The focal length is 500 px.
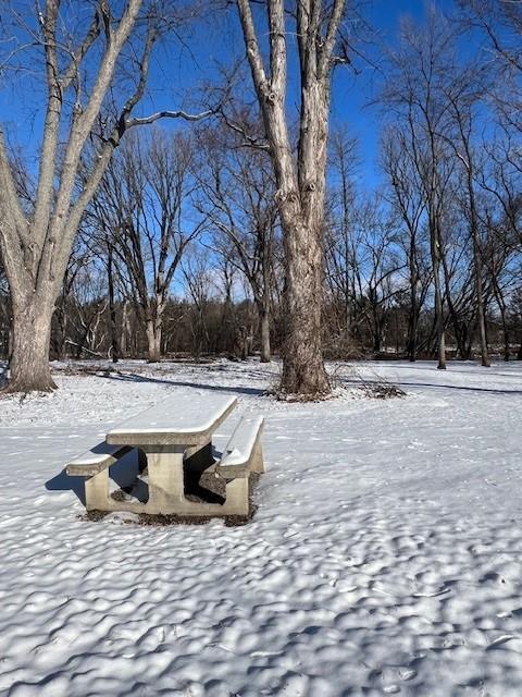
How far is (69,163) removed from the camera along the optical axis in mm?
11633

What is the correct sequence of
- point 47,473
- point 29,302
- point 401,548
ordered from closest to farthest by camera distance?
1. point 401,548
2. point 47,473
3. point 29,302

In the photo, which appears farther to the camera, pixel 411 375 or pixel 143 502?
pixel 411 375

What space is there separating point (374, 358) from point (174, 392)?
882 inches

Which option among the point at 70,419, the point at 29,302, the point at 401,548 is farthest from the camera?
the point at 29,302

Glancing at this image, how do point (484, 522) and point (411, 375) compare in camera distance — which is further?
point (411, 375)

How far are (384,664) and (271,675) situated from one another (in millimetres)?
441

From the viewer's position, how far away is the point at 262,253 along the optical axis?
978 inches

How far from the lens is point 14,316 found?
11.3 metres

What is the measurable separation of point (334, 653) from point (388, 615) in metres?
0.40

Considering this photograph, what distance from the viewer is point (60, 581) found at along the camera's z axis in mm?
2689

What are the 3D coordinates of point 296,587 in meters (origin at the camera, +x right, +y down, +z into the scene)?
(0.18, 1.23, 2.55)

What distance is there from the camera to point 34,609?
2387 mm

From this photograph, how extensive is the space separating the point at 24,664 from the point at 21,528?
1.68m

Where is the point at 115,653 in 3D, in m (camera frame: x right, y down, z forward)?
(-0.59, 1.25, 2.03)

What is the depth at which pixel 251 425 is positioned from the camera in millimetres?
4750

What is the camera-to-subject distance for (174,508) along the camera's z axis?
3664 millimetres

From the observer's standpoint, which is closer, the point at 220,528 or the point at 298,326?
the point at 220,528

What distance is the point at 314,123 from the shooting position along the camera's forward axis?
1009cm

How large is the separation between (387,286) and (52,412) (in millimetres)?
37781

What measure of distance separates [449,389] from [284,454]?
808 centimetres

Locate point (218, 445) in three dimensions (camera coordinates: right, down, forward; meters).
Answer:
(-0.51, 1.17, 5.96)

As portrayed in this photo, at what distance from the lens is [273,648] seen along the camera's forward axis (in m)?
2.05
